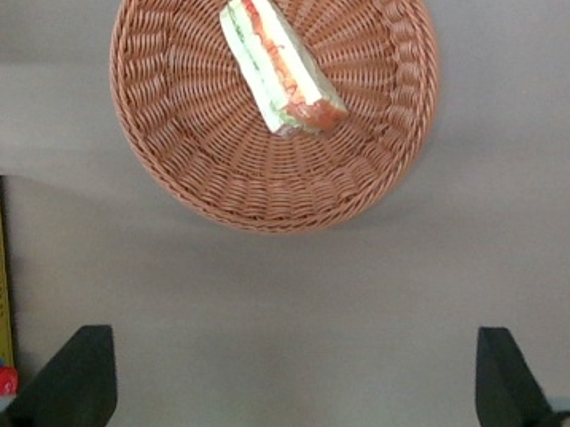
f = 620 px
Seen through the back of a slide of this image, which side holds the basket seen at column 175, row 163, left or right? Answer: right
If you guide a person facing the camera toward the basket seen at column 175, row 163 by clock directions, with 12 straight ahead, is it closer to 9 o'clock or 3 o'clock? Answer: 3 o'clock
